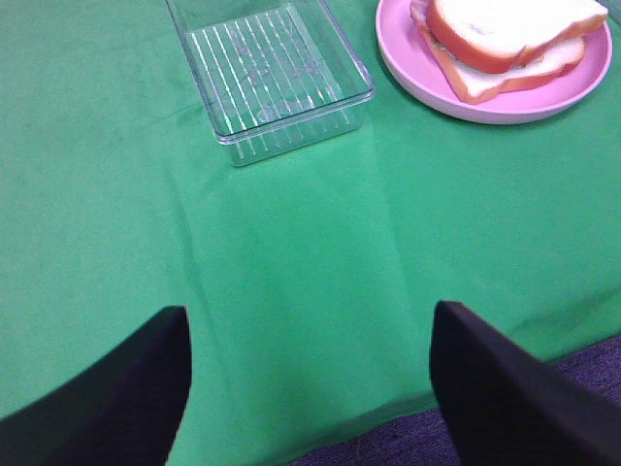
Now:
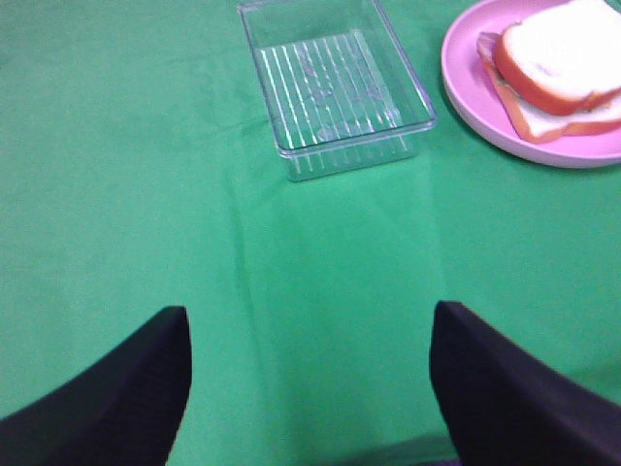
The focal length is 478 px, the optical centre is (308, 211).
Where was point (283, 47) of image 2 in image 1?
[214, 27]
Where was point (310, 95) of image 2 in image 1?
[247, 76]
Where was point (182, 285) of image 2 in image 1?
[131, 287]
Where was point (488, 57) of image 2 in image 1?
[422, 21]
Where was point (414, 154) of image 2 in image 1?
[357, 127]
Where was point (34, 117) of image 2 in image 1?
out of view
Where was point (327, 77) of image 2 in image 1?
[262, 55]
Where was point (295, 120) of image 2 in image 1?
[233, 104]
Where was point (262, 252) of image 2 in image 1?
[211, 243]
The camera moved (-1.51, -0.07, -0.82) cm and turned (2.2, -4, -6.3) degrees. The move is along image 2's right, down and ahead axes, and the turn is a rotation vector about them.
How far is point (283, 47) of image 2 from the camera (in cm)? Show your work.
Same point in image 1: (214, 27)
Lens distortion: small
With the camera's turn undone = (214, 27) rotated by (-2.2, 4, 6.3) degrees = (268, 42)
Shift in x = 268 - 283 = -15 px
Pixels from centre = 268 - 308 = -40 px
Depth = (focal length * move right - pixels from centre * move ahead) / shift = (478 * (-1.51) - (-40) * (-0.82)) / (-15) = (-721.78 - 32.8) / (-15) = -754.58 / (-15) = 50.3 cm
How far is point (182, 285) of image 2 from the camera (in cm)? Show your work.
Same point in image 1: (131, 287)
Lens distortion: small
With the camera's turn undone = (131, 287) rotated by (-2.2, 4, 6.3) degrees = (159, 286)
Shift in x = 159 - 182 = -23 px
Pixels from centre = 159 - 308 = -149 px
Depth = (focal length * move right - pixels from centre * move ahead) / shift = (478 * (-1.51) - (-149) * (-0.82)) / (-23) = (-721.78 - 122.18) / (-23) = -843.96 / (-23) = 36.7 cm
